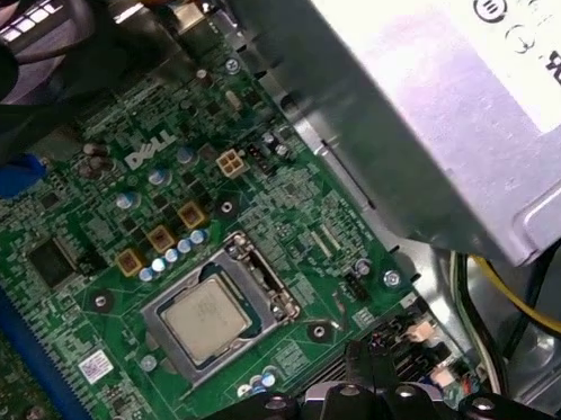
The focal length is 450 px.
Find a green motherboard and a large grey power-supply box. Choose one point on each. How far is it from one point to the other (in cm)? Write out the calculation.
Green motherboard: at (188, 264), depth ≈ 21.7 cm
Large grey power-supply box: at (493, 63), depth ≈ 8.2 cm
Gap across the image ≈ 12.0 cm
Depth gap = 21.7 − 8.2 = 13.5 cm
Total distance = √(gap across the image² + depth gap²) = √(12.0² + 13.5²) = 18.1 cm
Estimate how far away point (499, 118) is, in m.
0.081
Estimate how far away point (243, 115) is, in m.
0.225
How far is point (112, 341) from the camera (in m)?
0.213
